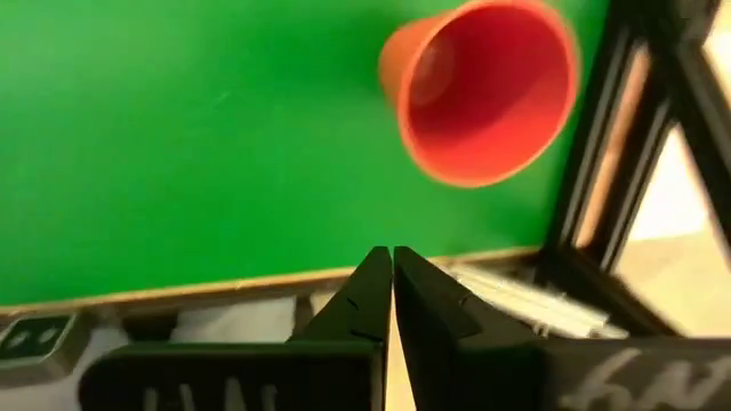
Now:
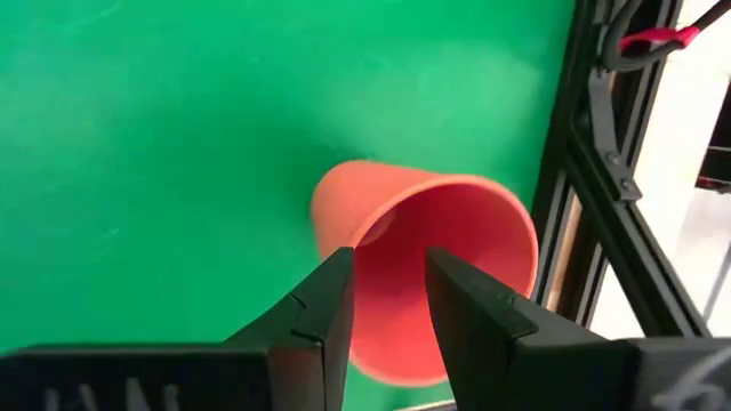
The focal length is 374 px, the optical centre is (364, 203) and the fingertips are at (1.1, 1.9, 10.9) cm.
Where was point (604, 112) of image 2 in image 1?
out of view
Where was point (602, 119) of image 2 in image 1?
out of view
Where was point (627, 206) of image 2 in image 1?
[692, 51]
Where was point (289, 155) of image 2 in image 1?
[356, 29]
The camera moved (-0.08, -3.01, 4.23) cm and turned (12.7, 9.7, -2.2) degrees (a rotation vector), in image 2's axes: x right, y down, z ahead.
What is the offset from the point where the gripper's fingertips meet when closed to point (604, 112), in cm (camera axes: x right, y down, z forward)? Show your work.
In image 1: out of view, so can't triangulate
Estimated depth ≈ 23.4 cm
Right of the camera ≈ 15.2 cm
Down from the camera ≈ -5.7 cm
From the fingertips = (right, down, depth) - fingertips = (15.2, -5.7, 23.4) - (1.1, 1.9, 10.9) = (14.1, -7.6, 12.5) cm
Between the fingers? no
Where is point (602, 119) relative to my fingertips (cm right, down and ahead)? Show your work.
In image 1: out of view, so can't triangulate
Estimated depth ≈ 23.3 cm
Right of the camera ≈ 15.0 cm
Down from the camera ≈ -5.3 cm
From the fingertips = (right, down, depth) - fingertips = (15.0, -5.3, 23.3) - (1.1, 1.9, 10.9) = (13.9, -7.2, 12.4) cm
Between the fingers? no
